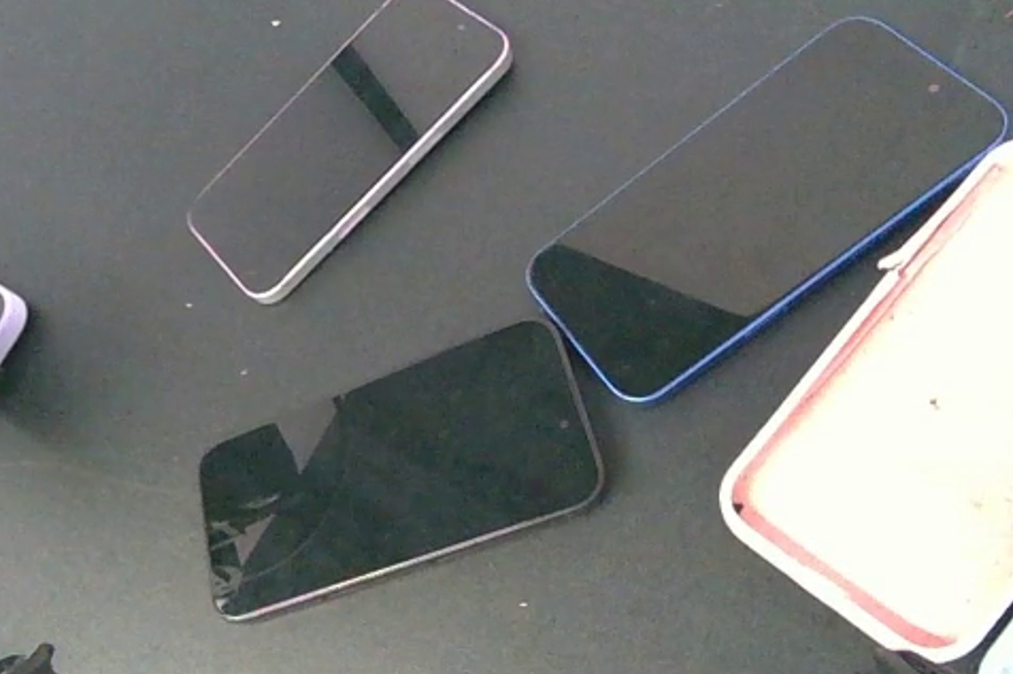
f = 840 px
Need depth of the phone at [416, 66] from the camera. About 344 mm.
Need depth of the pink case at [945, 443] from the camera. About 234 mm.
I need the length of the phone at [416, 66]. About 148 mm.
